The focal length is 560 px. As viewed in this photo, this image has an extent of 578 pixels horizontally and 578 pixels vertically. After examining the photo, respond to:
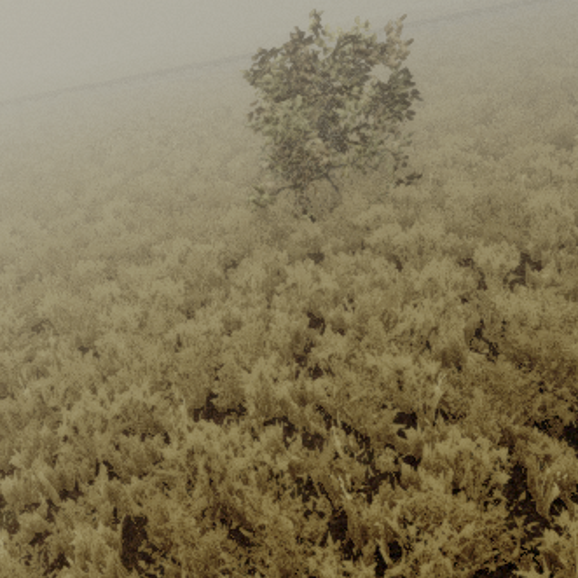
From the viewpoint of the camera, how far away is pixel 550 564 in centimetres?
418

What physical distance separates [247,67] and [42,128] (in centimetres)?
1248

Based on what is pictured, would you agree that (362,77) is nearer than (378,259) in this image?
No

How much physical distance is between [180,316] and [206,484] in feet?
9.01

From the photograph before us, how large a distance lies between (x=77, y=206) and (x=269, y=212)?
187 inches

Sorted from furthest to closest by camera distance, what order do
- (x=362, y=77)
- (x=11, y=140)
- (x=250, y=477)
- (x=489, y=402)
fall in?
(x=11, y=140), (x=362, y=77), (x=489, y=402), (x=250, y=477)

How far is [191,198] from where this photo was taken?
455 inches

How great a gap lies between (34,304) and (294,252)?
4.05 m

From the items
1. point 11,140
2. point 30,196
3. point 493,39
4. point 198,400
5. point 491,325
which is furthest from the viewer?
point 493,39

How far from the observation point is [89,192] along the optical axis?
11045mm

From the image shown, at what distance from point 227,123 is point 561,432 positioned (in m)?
13.1

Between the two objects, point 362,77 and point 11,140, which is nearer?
point 362,77

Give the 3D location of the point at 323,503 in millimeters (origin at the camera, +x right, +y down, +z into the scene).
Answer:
(230, 1657, 4723)

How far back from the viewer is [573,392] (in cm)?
539

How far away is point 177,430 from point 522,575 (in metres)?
2.71

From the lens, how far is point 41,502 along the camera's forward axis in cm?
498

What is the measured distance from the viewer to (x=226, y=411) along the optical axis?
5.84 metres

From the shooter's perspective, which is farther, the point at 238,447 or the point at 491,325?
the point at 491,325

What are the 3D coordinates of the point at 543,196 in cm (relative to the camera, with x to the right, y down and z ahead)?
(341, -133, 815)

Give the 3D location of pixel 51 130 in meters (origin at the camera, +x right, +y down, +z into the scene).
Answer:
(-9.25, -6.19, 20.07)

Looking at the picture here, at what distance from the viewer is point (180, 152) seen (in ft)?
46.4

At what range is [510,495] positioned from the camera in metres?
4.76

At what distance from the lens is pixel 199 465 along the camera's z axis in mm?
4462
